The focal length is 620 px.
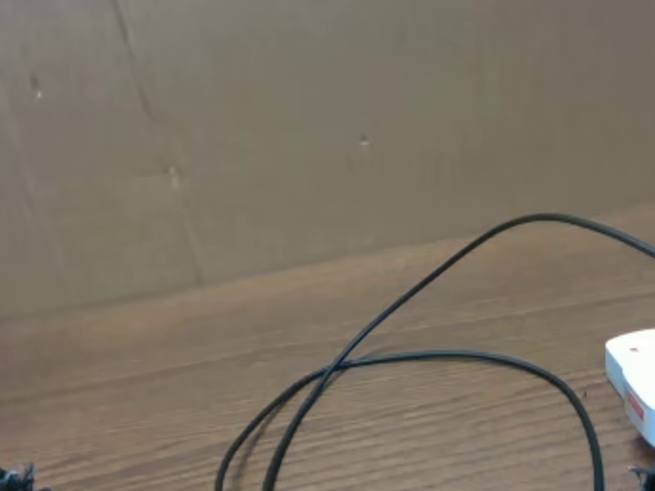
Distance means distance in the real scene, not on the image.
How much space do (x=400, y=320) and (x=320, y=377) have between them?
9.0cm

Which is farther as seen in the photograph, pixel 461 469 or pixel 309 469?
pixel 309 469

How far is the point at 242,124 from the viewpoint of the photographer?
1.955 ft

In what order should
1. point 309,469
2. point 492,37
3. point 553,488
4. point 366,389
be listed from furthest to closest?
point 492,37 → point 366,389 → point 309,469 → point 553,488

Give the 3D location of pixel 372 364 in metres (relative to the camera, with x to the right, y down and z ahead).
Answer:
(0.033, 0.088, 0.453)

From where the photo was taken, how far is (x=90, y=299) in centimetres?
67.2

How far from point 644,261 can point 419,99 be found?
24.3 centimetres

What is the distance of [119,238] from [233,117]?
178mm

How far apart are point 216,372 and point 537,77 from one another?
1.272ft

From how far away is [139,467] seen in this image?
40.1 centimetres

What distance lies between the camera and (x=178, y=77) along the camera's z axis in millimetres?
583

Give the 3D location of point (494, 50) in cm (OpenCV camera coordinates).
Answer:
(15.0, -17.5, 56.1)

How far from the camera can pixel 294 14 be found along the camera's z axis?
558 mm

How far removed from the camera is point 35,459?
435 mm

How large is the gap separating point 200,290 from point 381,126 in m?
0.25

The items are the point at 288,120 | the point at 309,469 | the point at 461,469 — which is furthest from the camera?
the point at 288,120

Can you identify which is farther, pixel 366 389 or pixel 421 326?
pixel 421 326

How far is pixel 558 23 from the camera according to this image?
0.55 m

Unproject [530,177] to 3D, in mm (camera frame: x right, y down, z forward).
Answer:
(199, -66, 605)

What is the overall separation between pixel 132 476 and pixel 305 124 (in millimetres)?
347

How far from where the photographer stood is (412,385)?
1.379ft

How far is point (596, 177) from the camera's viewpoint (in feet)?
1.98
